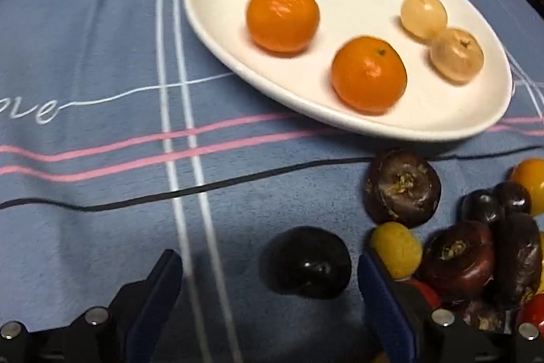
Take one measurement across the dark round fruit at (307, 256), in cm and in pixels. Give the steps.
True span ~ 3.1 cm
Edge pixels: (301, 297), (312, 226)
Apparent span = sqrt((312 - 301)**2 + (297 - 226)**2) = 72 px
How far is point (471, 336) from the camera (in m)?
0.06
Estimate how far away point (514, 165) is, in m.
0.18
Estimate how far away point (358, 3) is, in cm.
23.8
